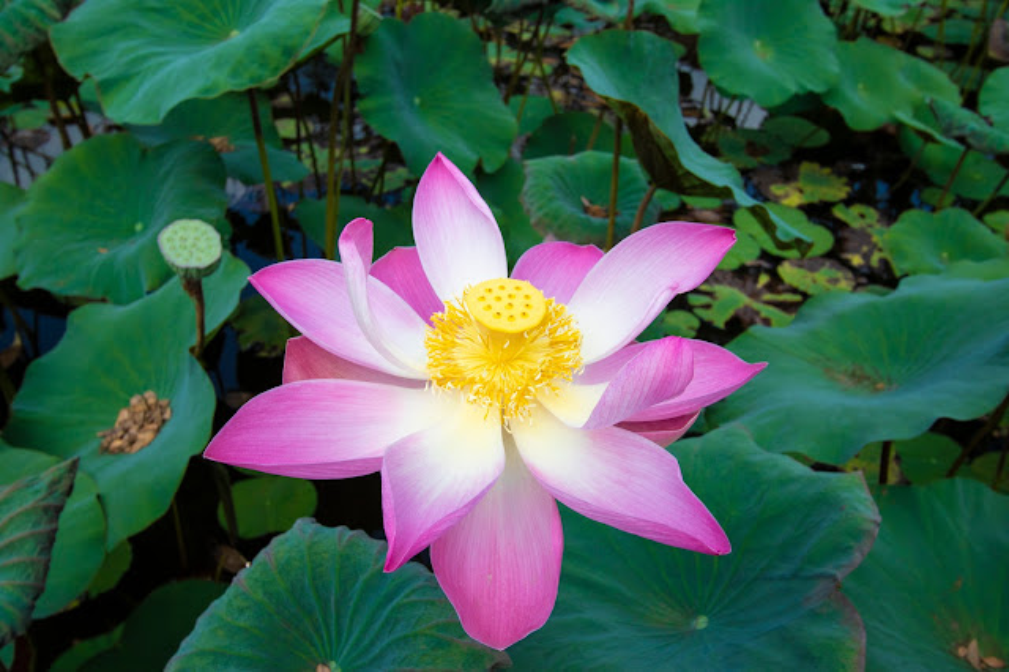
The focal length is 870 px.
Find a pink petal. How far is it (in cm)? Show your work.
Pixel: (320, 428)
Edge pixels: (207, 447), (429, 410)
Span in the image = √((429 - 207)² + (447 - 410)²) = 225 px
Real span ≈ 8.2 cm
Distance from the camera = focal length × real span / span in the image = 870 × 8.2 / 225 = 31.7 cm
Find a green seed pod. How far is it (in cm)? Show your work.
Pixel: (191, 248)
Edge pixels: (164, 227), (216, 268)
Span in the image = √((216 - 164)² + (268 - 227)²) = 66 px
Real span ≈ 3.5 cm
Distance from the camera = focal length × real span / span in the image = 870 × 3.5 / 66 = 46.1 cm
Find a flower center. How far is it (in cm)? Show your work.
Pixel: (503, 346)
Edge pixels: (428, 347), (580, 343)
Span in the image = √((580 - 428)² + (347 - 343)²) = 152 px
Real span ≈ 6.3 cm
Distance from the camera = focal length × real span / span in the image = 870 × 6.3 / 152 = 36.1 cm
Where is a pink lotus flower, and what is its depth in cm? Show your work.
Pixel: (494, 396)
Edge pixels: (243, 406), (744, 382)
Span in the image = √((744 - 243)² + (406 - 382)²) = 502 px
Real span ≈ 19.8 cm
Distance from the camera = focal length × real span / span in the image = 870 × 19.8 / 502 = 34.3 cm
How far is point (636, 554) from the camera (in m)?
0.416
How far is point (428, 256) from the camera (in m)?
0.381
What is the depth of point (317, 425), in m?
0.319
